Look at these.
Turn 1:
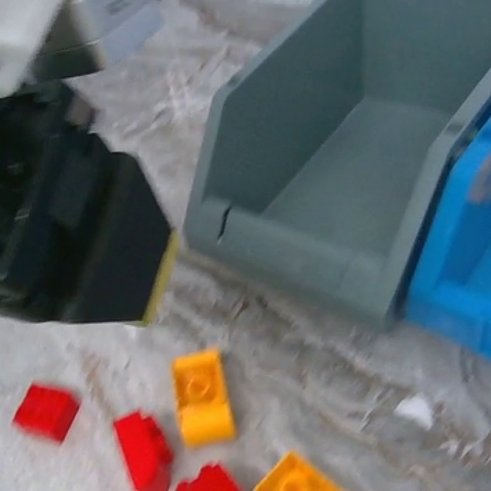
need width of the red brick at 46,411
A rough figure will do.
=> about 35 mm
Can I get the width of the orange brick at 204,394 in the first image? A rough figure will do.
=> about 33 mm
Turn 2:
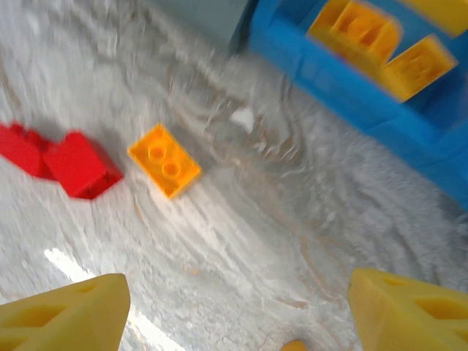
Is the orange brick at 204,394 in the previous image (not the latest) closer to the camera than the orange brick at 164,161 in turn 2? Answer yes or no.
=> no
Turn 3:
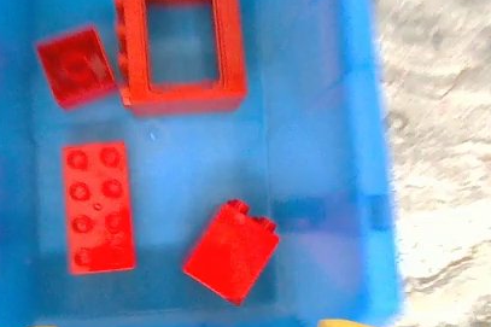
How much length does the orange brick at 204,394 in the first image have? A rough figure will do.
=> about 58 mm
